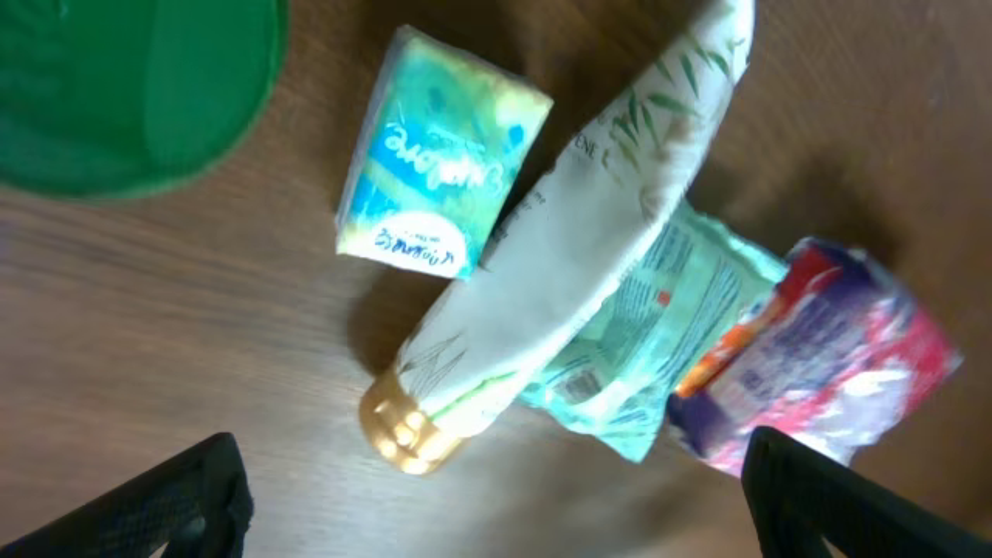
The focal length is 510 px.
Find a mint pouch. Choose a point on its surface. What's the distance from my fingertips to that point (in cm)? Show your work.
Where the fingertips would meet: at (493, 458), depth ≈ 9.5 cm
Mint pouch: at (456, 115), depth ≈ 15.4 cm
Forward = object depth - fingertip depth = 15.4 - 9.5 = 5.9 cm
Right of the fingertips ≈ -1.2 cm
Down from the fingertips ≈ -8.4 cm
Distance = √(forward² + right² + down²) = √(5.9² + (-1.2)² + (-8.4)²) = 10.3 cm
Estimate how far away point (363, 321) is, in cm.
21.8
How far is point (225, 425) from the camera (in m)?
0.22
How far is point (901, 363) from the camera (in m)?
0.26
